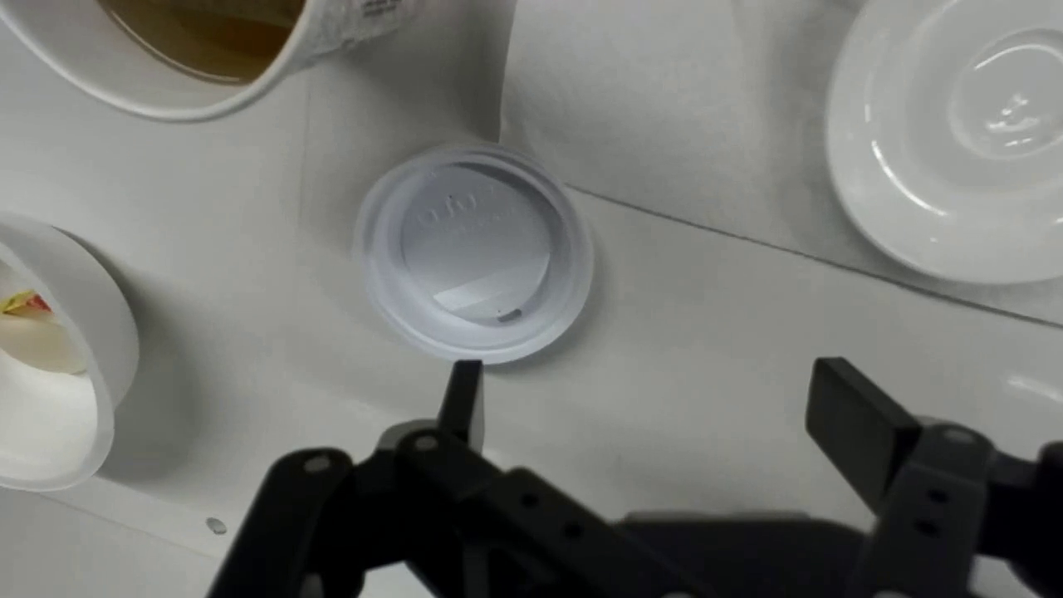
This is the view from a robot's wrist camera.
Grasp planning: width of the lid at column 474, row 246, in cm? 9.2 cm
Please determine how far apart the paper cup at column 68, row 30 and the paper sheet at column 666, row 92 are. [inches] 6.7 in
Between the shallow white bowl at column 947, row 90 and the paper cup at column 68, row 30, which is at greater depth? the shallow white bowl
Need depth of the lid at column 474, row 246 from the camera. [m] 0.256 m
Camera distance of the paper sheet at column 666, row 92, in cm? 21.5 cm
